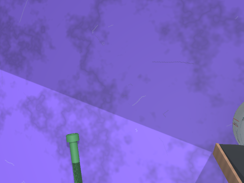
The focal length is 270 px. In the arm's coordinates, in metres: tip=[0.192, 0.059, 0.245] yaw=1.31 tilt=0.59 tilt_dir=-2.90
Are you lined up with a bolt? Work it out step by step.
Bolt: at (74, 156)
Spot straight below the gripper: (146, 106)
Error right in the picture ~ -0.064 m
Error up in the picture ~ -0.049 m
Picture right, in the arm's axes = (cos(yaw), sin(yaw)) = (cos(1.31), sin(1.31)) = (0.258, 0.966)
Picture up, in the arm's axes = (-sin(yaw), cos(yaw)) = (-0.966, 0.258)
Move = error right * picture right + error up * picture up = -0.064 * (0.258, 0.966) + (-0.049) * (-0.966, 0.258) = (0.031, -0.074) m
Goal = tip + move = (0.192, 0.059) + (0.031, -0.074) = (0.223, -0.015) m
Length of the move = sqrt(0.031**2 + (-0.074)**2) = 0.080 m
Lined up (within 0.02 m)? 0.080 >= 0.02, so no
